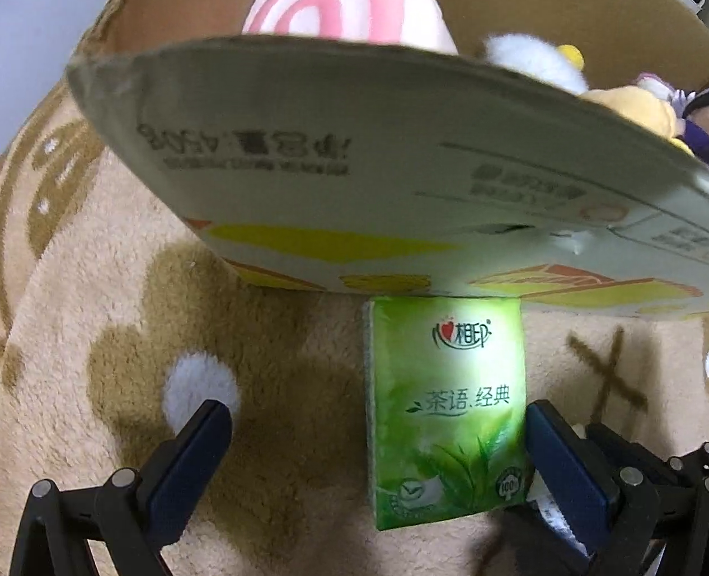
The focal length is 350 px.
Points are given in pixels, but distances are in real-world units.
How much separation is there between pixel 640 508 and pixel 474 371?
2.49 inches

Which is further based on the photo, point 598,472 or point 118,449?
point 118,449

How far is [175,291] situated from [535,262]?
0.403 ft

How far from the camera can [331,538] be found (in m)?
0.103

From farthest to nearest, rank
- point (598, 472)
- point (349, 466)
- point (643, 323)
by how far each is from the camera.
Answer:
point (643, 323), point (349, 466), point (598, 472)

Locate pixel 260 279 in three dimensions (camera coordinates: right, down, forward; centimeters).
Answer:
(-3.1, -0.3, 11.1)

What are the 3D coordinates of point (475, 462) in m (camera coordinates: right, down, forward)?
(0.036, 0.052, 0.089)

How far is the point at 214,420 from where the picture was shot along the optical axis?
94 millimetres

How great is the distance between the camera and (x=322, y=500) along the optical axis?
0.352 feet

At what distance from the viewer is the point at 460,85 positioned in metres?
0.024

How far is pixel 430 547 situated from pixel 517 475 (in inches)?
1.96

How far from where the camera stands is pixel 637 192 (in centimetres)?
3.2

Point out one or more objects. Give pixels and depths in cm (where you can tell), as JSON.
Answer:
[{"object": "green tissue pack", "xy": [446, 414], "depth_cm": 9.2}, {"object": "pink-and-white swirl cushion", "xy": [343, 0]}, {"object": "patterned beige rug", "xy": [102, 330], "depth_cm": 11.6}]

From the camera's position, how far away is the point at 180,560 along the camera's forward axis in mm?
92

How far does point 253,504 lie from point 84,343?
0.097 m

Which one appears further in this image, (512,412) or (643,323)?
(643,323)

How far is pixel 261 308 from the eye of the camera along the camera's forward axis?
0.125m

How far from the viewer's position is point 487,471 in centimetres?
8.9
